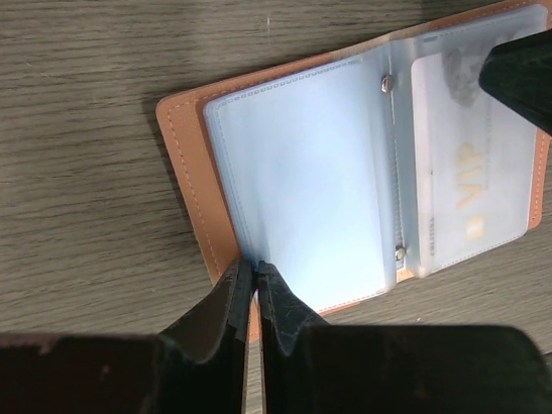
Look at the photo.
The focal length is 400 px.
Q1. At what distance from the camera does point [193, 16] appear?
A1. 118 mm

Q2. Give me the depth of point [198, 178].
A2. 131 mm

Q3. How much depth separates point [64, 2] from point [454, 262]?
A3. 69 mm

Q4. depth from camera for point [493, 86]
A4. 123 mm

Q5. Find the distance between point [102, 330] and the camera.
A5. 143 mm

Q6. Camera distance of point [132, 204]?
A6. 131 mm

